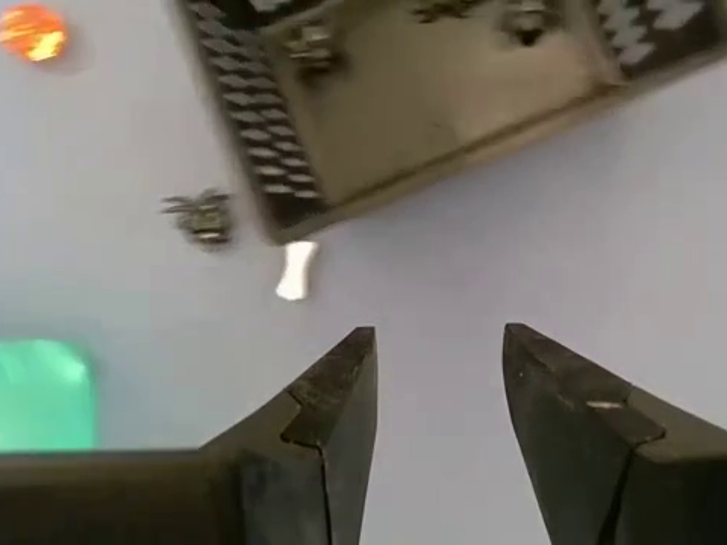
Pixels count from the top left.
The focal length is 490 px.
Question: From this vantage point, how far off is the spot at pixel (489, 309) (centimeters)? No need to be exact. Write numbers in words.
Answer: Twenty centimetres

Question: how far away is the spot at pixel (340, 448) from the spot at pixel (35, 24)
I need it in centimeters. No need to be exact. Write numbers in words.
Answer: Twenty-five centimetres

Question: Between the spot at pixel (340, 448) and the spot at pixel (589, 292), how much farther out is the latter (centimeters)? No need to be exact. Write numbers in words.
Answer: Twelve centimetres

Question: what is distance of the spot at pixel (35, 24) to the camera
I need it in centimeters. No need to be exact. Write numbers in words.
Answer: Twenty-two centimetres

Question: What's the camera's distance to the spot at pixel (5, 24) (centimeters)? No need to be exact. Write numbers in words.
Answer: Twenty-two centimetres

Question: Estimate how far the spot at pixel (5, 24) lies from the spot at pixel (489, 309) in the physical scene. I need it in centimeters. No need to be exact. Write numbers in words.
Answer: Twenty-four centimetres

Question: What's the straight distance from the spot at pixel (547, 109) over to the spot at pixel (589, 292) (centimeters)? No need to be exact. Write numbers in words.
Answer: Seven centimetres

